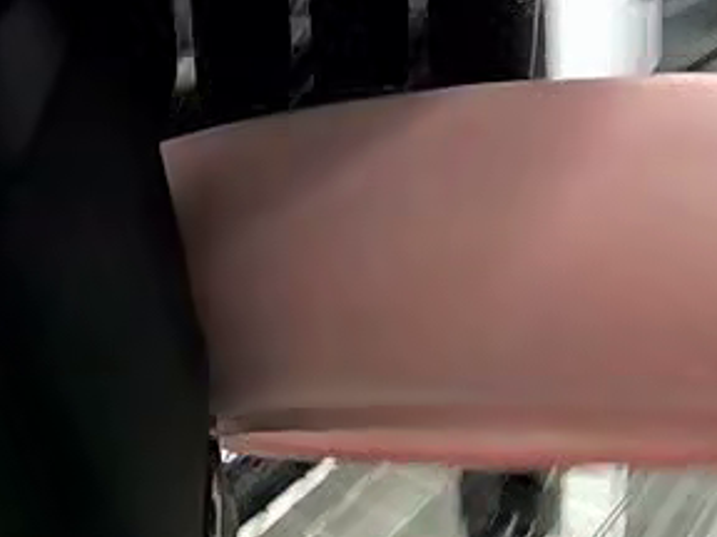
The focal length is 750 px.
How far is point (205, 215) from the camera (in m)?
0.077
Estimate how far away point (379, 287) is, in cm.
8.0
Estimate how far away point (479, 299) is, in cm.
8.0
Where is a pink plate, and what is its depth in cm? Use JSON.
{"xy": [616, 264], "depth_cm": 7.5}
